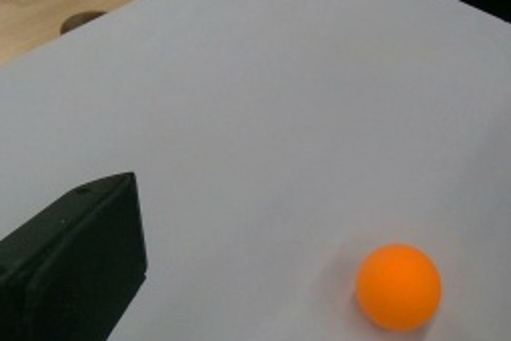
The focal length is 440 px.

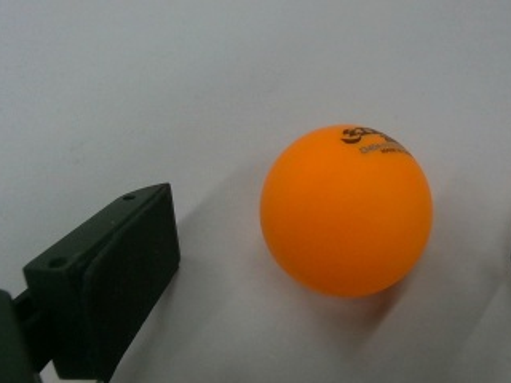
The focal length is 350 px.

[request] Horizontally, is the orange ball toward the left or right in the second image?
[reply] Right.
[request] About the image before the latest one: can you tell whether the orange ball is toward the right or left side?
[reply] Right.
